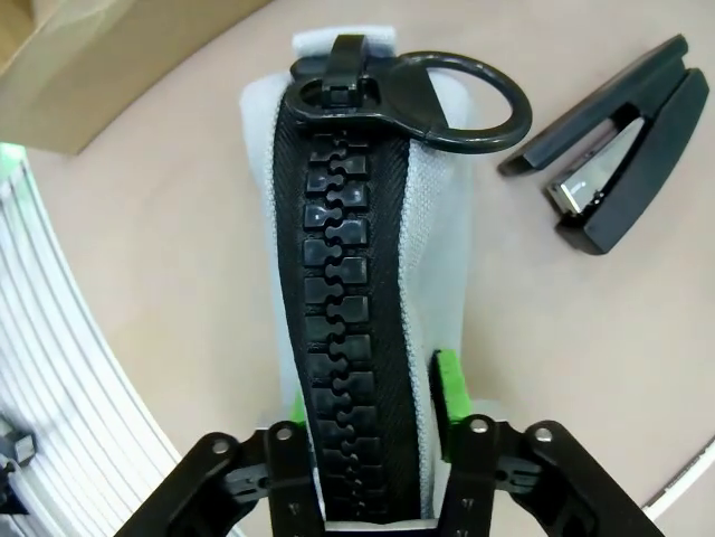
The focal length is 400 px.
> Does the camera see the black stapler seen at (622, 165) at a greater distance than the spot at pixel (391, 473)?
yes
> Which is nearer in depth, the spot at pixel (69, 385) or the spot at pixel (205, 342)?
the spot at pixel (205, 342)
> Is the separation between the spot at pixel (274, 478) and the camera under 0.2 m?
yes
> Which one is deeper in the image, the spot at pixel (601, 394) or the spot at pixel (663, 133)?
the spot at pixel (601, 394)
